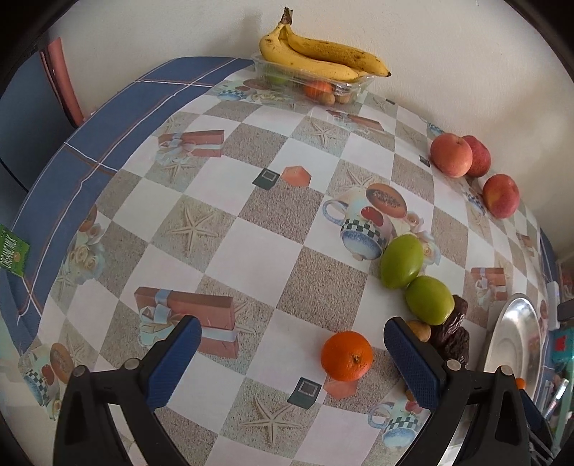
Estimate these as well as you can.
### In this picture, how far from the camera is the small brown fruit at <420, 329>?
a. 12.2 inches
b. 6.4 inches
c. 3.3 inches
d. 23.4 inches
b

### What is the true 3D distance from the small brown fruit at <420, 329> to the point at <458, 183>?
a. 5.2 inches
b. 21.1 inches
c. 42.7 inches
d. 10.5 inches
d

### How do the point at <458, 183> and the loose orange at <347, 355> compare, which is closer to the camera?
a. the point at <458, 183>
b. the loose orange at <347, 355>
b

